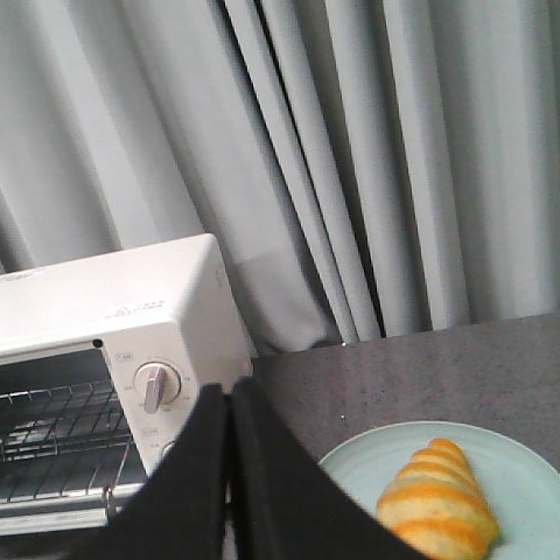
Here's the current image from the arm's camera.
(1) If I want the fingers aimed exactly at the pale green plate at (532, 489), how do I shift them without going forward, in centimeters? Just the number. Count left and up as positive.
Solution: [-23.1, -24.2]
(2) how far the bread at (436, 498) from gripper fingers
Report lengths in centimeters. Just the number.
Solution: 34.7
